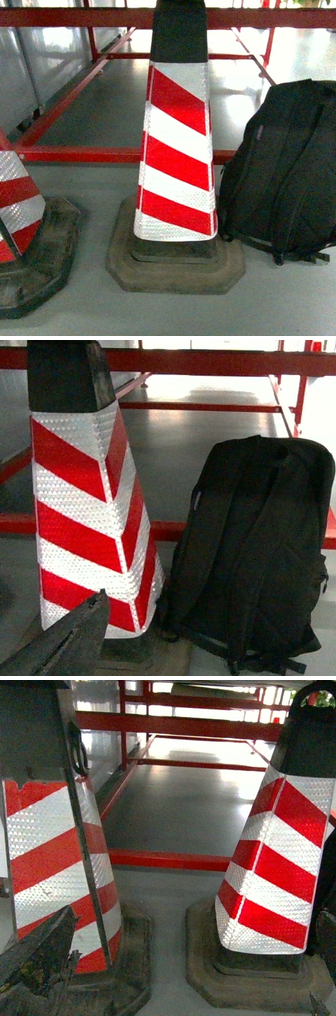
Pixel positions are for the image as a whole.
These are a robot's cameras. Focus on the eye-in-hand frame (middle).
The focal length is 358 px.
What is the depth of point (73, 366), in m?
0.488
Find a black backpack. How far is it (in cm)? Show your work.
Location: (251, 547)
Endpoints: (235, 675), (260, 436)
Apparent size = √((260 - 235)² + (675 - 436)²) = 240 px
True size ≈ 47.3 cm
Distance from the camera = focal length · true size / apparent size = 358 · 47.3 / 240 = 70.6 cm
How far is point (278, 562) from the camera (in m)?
0.674
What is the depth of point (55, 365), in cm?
48.8
